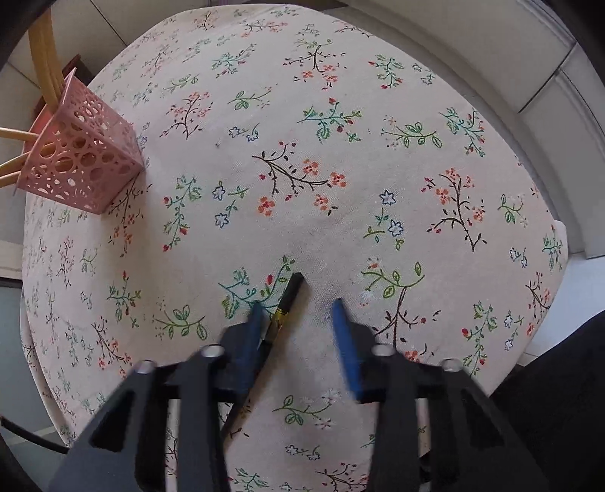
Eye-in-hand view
Q1. Is the spot at pixel (494,243) farther from the camera than the spot at pixel (212,79), or is it the other way around?
A1. The spot at pixel (212,79).

Q2. The spot at pixel (321,179) vs the spot at pixel (143,133): is the first one nearer the camera?
A2. Yes.

Q3. does the spot at pixel (226,106) sit further than 300 mm away from the lens
A3. No.

